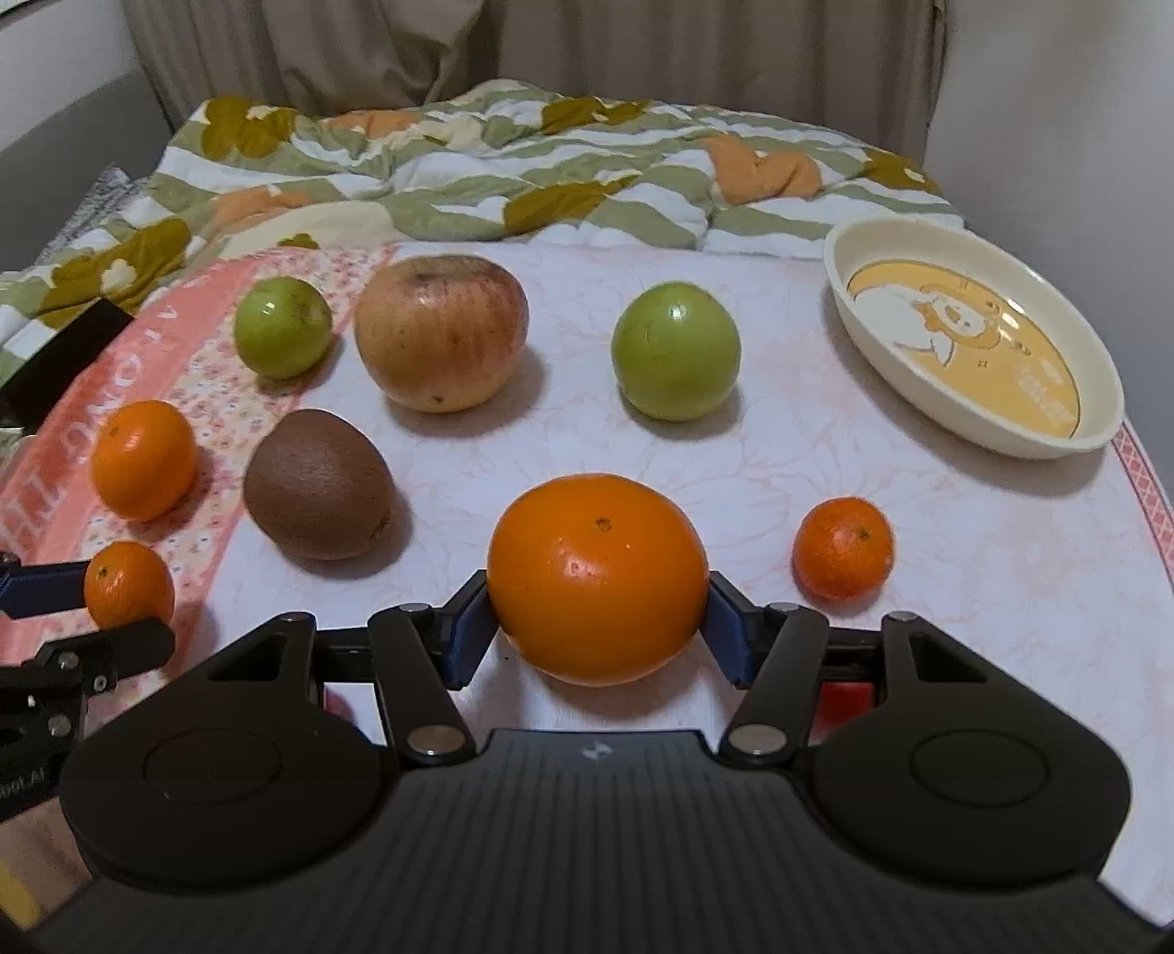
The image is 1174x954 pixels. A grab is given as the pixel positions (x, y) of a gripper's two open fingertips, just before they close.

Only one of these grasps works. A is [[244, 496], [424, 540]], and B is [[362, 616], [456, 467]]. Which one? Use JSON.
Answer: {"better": "A", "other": "slips"}

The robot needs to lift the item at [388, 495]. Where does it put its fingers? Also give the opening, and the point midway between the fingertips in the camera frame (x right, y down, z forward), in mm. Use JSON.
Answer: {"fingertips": [[251, 565], [405, 452]], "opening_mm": 77, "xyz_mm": [-102, 20, 191]}

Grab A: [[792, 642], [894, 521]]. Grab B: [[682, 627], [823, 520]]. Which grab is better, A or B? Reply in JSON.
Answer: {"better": "A", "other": "finger_hits_object"}

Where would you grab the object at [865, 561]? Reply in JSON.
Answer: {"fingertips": [[770, 515], [894, 611]]}

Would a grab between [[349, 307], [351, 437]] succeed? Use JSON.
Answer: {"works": false, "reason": "slips"}

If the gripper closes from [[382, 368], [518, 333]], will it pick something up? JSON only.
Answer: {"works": false, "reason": "too_narrow"}

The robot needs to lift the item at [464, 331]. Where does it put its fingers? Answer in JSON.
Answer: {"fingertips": [[346, 354], [548, 321]]}

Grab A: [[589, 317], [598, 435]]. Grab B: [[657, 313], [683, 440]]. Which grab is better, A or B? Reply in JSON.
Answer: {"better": "B", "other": "slips"}

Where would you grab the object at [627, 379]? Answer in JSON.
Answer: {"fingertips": [[586, 357], [761, 381]]}

